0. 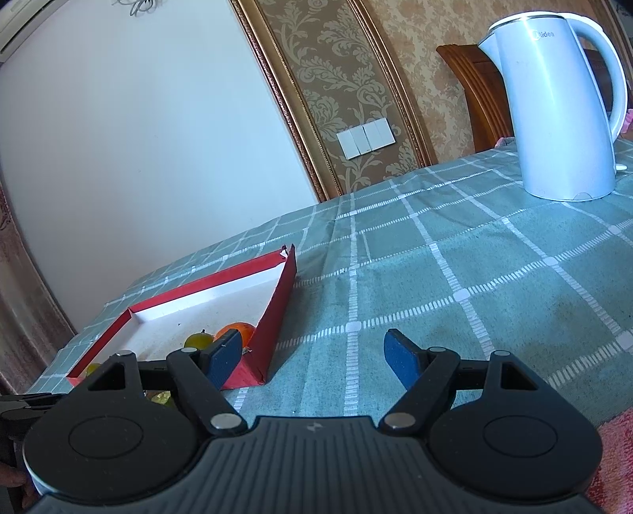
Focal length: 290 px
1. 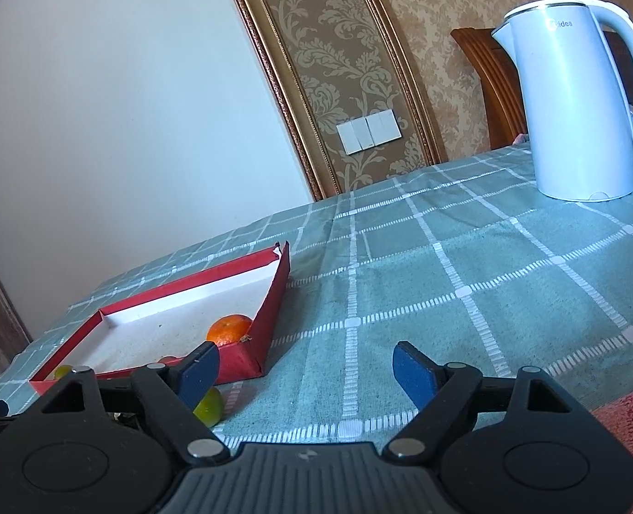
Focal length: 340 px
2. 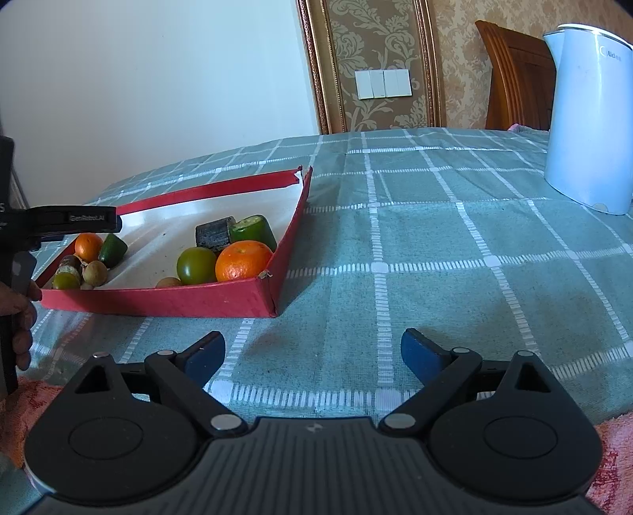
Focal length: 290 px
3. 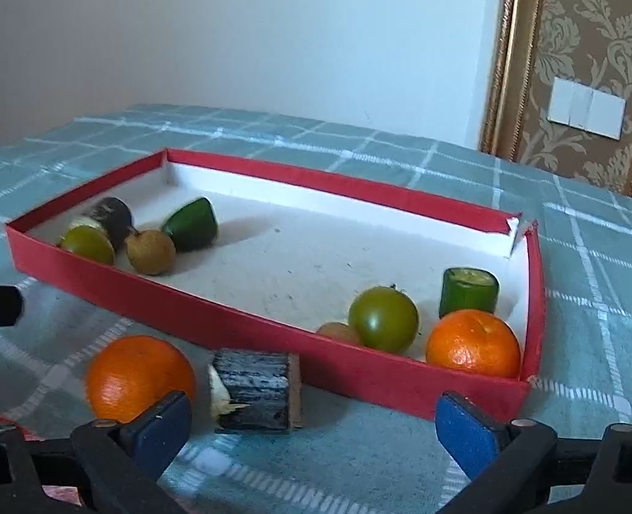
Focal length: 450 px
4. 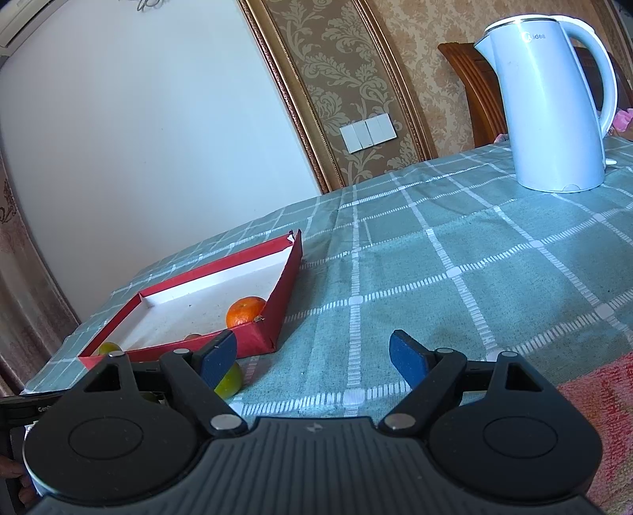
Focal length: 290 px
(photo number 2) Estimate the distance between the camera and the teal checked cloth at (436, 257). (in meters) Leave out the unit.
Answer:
0.216
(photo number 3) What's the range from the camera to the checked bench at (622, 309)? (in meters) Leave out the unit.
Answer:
0.284
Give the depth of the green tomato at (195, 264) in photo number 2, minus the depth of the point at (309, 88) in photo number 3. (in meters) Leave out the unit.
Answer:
-0.682
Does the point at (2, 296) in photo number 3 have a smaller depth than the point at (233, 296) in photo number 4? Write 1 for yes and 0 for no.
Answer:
1
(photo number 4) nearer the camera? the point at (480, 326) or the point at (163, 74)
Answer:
point at (480, 326)
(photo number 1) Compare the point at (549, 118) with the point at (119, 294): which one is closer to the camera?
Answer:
point at (549, 118)
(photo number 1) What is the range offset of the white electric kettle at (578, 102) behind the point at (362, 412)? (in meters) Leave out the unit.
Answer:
0.080
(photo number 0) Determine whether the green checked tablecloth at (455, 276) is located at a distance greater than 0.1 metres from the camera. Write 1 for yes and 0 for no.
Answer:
1
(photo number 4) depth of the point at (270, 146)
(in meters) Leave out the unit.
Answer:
0.935
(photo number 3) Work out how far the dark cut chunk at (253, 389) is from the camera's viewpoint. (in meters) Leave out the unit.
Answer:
0.159
